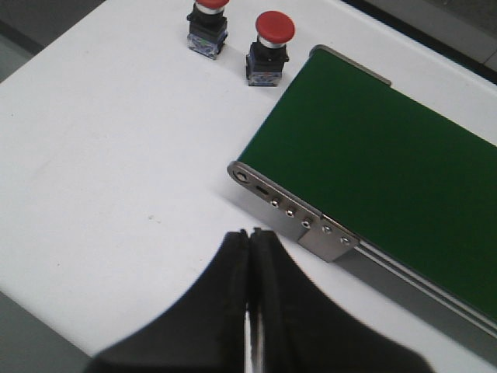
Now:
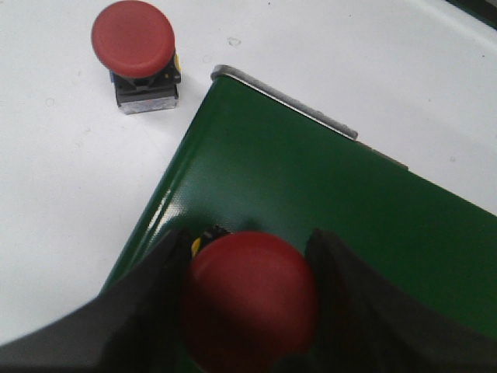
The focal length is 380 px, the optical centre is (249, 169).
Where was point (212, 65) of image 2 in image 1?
[298, 68]
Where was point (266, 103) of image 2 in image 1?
[341, 63]
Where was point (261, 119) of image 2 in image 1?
[338, 69]
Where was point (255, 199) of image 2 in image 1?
[335, 104]
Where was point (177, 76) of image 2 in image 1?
[287, 57]
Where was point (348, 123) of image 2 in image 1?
hidden
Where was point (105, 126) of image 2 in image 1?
[236, 90]
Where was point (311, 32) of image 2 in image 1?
[357, 58]
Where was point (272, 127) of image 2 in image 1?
[345, 74]
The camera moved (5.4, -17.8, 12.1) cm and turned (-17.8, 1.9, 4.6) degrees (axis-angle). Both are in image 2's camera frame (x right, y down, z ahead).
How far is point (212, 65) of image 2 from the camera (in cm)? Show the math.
Same point in image 1: (298, 68)
Lens distortion: small
With the camera's turn undone = (298, 68) rotated by (17.8, -1.9, -4.6) degrees = (277, -78)
Parallax in y = -78 - 65 = -143 px
Pixels from centre = -78 - 169 = -247 px
Depth = (focal length × move down - pixels from centre × move ahead) / parallax = (380 × (-17.8) - (-247) × 12.1) / (-143) = (-6764 - (-2988.7)) / (-143) = -3775.3 / (-143) = 26.4 cm
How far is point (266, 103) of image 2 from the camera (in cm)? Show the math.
Same point in image 1: (341, 63)
Lens distortion: small
With the camera's turn undone = (341, 63) rotated by (17.8, -1.9, -4.6) degrees = (326, -88)
Parallax in y = -88 - 103 = -191 px
Pixels from centre = -88 - 169 = -257 px
Depth = (focal length × move down - pixels from centre × move ahead) / parallax = (380 × (-17.8) - (-257) × 12.1) / (-191) = (-6764 - (-3109.7)) / (-191) = -3654.3 / (-191) = 19.1 cm
